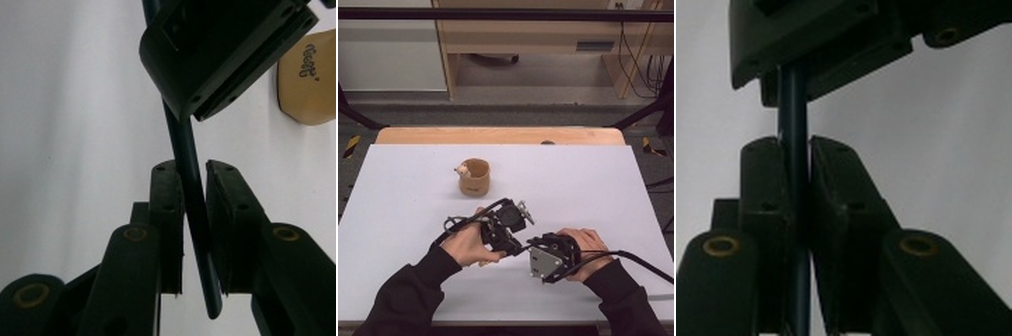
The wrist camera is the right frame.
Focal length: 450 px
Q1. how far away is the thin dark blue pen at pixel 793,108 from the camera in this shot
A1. Roughly 9.3 centimetres.

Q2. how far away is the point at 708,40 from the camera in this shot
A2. Roughly 17.5 centimetres.

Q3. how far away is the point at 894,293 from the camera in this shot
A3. Roughly 7.1 centimetres.

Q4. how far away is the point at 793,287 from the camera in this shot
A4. Roughly 8.9 centimetres.

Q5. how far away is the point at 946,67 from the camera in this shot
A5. Roughly 20.5 centimetres.

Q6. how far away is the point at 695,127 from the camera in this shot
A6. Roughly 17.2 centimetres.

